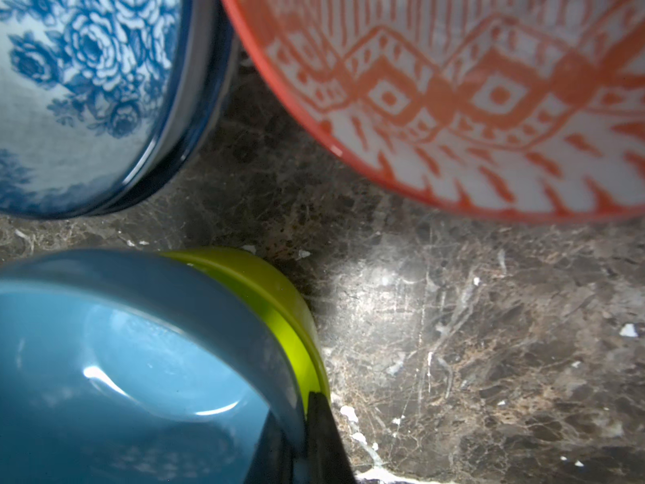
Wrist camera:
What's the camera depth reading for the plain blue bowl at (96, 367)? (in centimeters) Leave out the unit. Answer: 10.6
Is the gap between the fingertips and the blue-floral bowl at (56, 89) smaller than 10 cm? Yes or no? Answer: no
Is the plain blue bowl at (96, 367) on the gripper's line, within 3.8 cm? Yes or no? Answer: no
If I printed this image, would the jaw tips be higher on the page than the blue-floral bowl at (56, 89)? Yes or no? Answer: no
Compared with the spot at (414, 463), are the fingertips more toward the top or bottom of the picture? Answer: top
